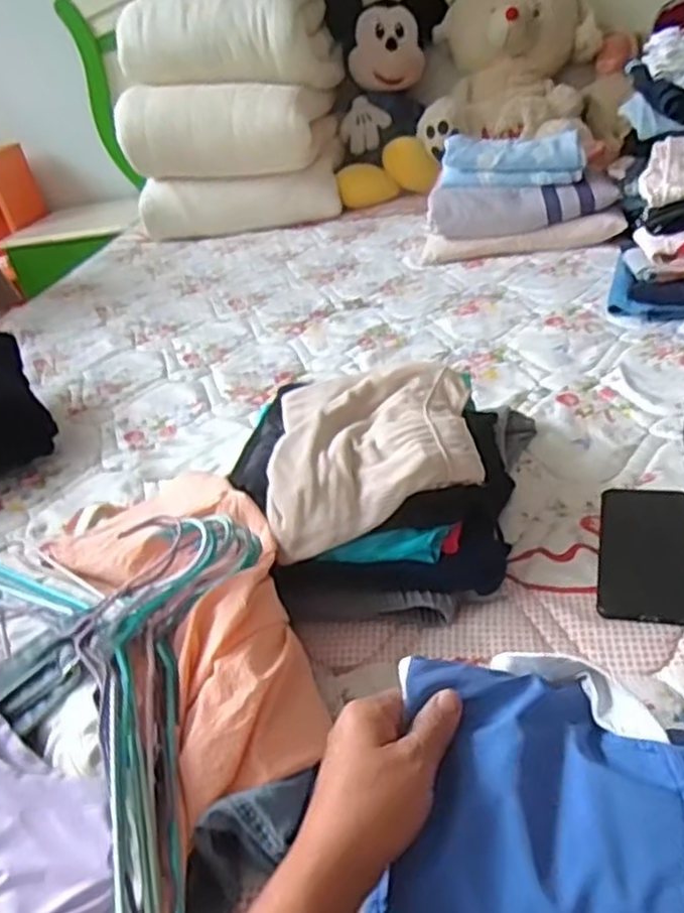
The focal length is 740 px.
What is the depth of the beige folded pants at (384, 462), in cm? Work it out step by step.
Opposite edges: (266, 515), (479, 453)
Physical span ≈ 19.7 cm
Apparent span = sqrt((479 - 266)^2 + (515 - 453)^2) = 222 px
Depth = focal length * physical span / apparent span = 740 * 19.7 / 222 = 65.7 cm
